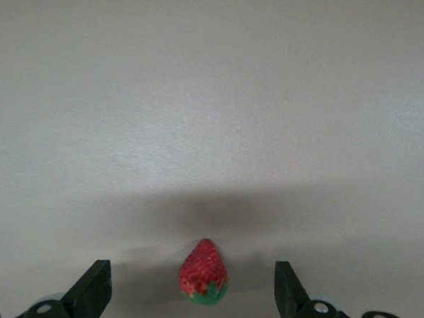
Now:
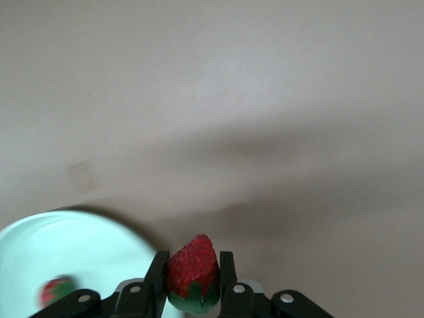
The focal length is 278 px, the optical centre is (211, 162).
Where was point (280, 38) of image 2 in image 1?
[37, 103]
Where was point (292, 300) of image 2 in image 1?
on the gripper
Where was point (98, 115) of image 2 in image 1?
out of view
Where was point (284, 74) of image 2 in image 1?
[36, 144]
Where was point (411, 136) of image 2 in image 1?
[172, 237]
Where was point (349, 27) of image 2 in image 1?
[113, 105]
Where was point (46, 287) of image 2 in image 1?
out of view
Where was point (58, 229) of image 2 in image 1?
out of view
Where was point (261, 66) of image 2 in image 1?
[10, 131]
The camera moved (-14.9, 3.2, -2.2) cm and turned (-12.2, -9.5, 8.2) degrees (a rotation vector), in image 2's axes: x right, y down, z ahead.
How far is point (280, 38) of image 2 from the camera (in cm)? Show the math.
Same point in image 1: (37, 103)
Lens distortion: small
With the camera's turn undone = (37, 103) rotated by (12.2, 9.5, -8.2) degrees = (77, 68)
Disparity in x = 77 - 280 = -203 px
Pixels from centre = 77 - 211 = -134 px
Depth = (focal length * move right - pixels from centre * move ahead) / disparity = (278 * (-14.9) - (-134) * (-2.2)) / (-203) = (-4142.2 - 294.8) / (-203) = -4437 / (-203) = 21.9 cm
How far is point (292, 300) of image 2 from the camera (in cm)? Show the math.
Same point in image 1: it moves with the camera, so can't triangulate
Depth by eye ≈ 10.6 cm
